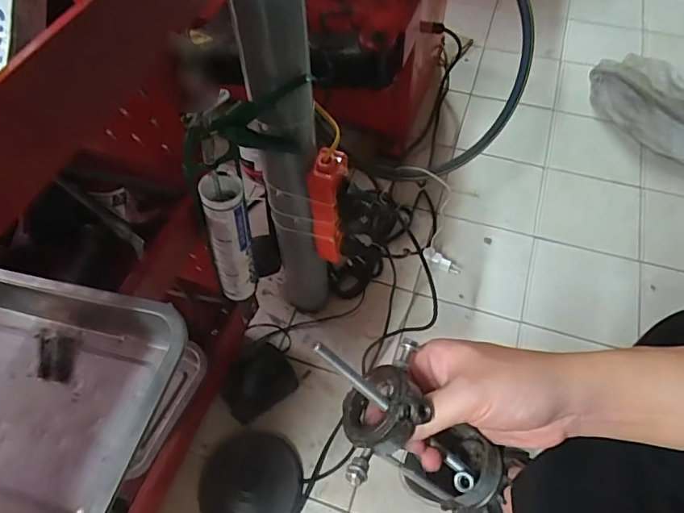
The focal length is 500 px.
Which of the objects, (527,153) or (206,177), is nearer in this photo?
(206,177)

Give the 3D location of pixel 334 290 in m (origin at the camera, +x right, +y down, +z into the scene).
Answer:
(-0.016, 0.066, 0.961)

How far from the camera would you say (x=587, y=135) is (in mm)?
1215

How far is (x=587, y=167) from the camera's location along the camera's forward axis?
114.8cm

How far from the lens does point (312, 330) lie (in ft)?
3.010

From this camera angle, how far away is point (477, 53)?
1.374 meters

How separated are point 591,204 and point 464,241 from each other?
306 millimetres

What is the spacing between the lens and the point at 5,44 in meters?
0.249

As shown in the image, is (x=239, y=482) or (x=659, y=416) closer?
(x=659, y=416)

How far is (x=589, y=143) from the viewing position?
1200mm

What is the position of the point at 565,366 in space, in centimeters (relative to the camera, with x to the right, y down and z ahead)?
(12.8, 6.3, 28.8)

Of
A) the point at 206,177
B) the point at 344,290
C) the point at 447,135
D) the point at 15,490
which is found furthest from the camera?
the point at 447,135

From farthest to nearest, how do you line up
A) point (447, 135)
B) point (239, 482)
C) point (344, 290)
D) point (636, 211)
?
point (447, 135) > point (636, 211) > point (344, 290) > point (239, 482)

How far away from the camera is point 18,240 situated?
56.8 centimetres

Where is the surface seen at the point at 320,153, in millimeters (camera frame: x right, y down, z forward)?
(-28, -133, 644)

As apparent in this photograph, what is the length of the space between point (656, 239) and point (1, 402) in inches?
44.42

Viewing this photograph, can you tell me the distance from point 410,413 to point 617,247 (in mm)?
916

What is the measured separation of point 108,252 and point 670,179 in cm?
114.8

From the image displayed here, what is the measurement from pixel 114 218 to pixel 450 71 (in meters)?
0.983

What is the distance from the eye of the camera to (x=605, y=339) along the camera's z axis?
0.913 m

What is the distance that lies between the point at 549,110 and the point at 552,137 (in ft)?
0.353

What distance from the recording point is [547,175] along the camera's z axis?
1141 millimetres
